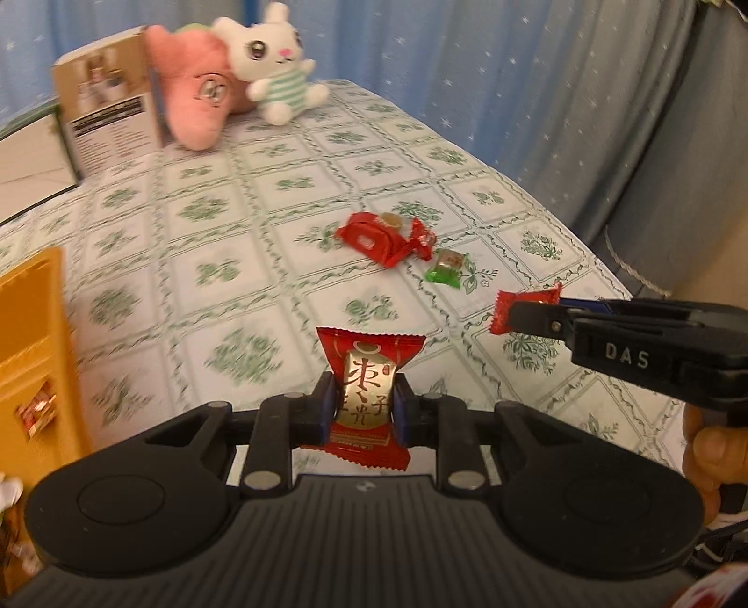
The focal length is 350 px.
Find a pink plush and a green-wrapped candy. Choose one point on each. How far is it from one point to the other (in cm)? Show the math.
Pink plush: pixel (196, 98), depth: about 37.8 cm
Green-wrapped candy: pixel (446, 267), depth: about 28.8 cm
Offset in the image plane: about 38.3 cm
Depth offset = 37.8 - 28.8 = 9.0 cm
Total distance = sqrt(offset in the image plane^2 + depth offset^2) = sqrt(38.3^2 + 9.0^2) = 39.3 cm
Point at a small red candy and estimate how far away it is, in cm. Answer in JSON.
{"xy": [502, 308], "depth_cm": 22.0}
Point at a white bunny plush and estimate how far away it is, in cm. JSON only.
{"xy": [275, 66], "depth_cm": 39.0}
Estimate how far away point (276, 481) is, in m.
0.060
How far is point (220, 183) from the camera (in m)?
0.353
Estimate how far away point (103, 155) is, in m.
0.364
